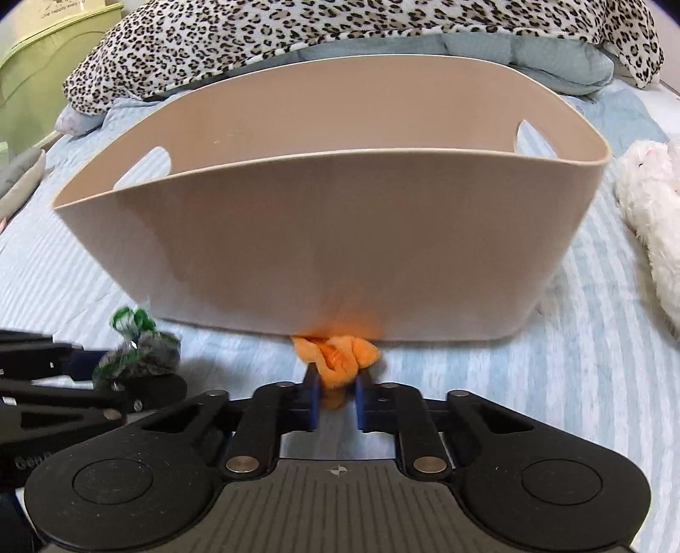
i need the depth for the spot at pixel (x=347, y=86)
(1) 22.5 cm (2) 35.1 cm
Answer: (1)
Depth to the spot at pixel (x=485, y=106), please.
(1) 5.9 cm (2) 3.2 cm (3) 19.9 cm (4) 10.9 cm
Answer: (3)
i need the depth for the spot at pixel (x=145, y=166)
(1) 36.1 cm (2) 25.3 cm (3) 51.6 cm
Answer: (1)
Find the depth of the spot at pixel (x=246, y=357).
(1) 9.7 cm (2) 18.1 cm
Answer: (2)
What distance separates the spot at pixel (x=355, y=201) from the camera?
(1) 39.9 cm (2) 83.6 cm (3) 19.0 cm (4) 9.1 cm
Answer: (4)
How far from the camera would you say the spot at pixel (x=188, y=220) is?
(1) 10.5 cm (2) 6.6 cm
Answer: (1)
